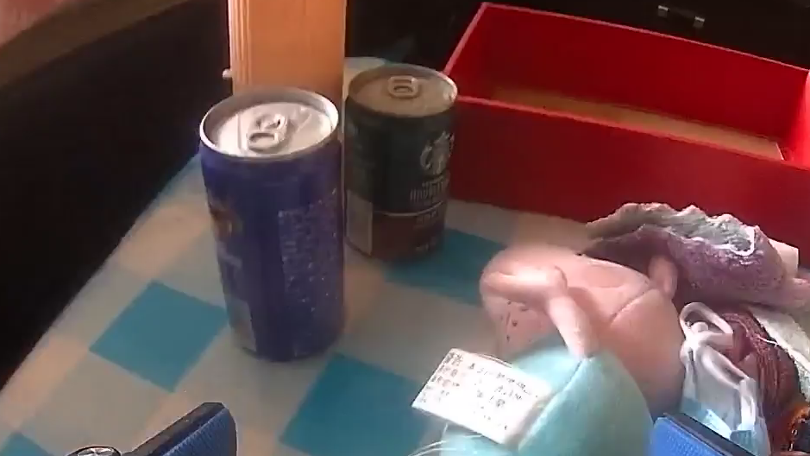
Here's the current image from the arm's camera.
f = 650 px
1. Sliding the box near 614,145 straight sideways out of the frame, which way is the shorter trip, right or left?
right
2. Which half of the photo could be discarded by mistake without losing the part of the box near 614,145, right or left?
left
